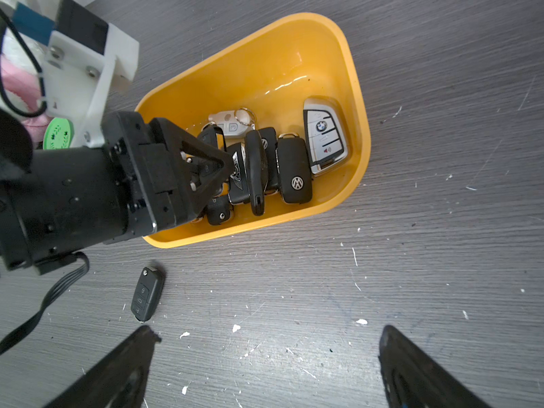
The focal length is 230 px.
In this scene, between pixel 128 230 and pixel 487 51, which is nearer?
pixel 128 230

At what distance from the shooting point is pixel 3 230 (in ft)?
0.324

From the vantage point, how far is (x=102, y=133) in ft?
0.439

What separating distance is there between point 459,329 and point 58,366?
58.4 cm

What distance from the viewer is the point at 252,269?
26.5 centimetres

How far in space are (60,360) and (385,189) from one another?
0.569 meters

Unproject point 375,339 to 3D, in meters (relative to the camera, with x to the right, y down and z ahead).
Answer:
(0.095, 0.116, 0.210)

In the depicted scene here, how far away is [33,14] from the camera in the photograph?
13.2 centimetres

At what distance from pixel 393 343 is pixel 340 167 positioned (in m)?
0.169

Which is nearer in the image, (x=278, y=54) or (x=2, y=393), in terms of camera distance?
(x=278, y=54)

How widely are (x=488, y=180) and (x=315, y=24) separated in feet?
0.608

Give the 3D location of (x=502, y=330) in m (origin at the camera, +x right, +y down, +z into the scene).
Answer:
(0.180, 0.092, 0.176)

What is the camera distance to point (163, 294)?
1.029ft

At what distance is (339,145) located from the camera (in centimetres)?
21.9

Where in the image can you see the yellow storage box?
(360,116)

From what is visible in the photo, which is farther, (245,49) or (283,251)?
(283,251)

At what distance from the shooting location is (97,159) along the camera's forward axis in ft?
0.428

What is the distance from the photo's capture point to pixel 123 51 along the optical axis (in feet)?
0.503

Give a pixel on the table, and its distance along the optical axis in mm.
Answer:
[450,247], 194 mm
